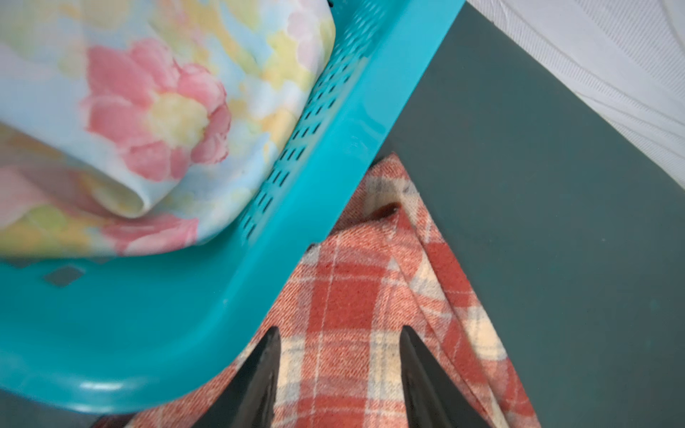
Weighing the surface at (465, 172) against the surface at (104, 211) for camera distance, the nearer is the surface at (104, 211).
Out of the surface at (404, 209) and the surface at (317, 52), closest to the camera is the surface at (317, 52).
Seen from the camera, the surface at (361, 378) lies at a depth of 18.0 cm.
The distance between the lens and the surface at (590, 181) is 23.8 cm.
